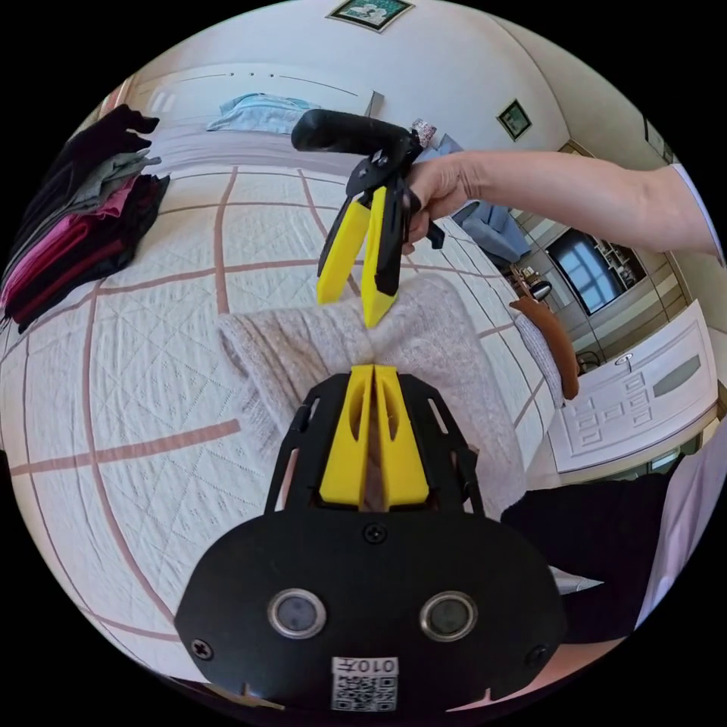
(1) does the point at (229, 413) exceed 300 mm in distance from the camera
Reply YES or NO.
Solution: NO
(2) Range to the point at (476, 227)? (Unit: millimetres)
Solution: The range from the camera to the point at (476, 227) is 1430 mm.
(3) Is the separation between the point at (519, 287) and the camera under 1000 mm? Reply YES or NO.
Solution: NO
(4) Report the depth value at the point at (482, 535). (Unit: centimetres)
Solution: The point at (482, 535) sits 4.3 cm from the camera.
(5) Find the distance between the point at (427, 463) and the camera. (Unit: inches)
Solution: From where the picture was taken, the point at (427, 463) is about 2.8 in away.
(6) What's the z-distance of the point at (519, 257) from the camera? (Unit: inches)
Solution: Relative to the camera, the point at (519, 257) sits at a depth of 89.0 in.
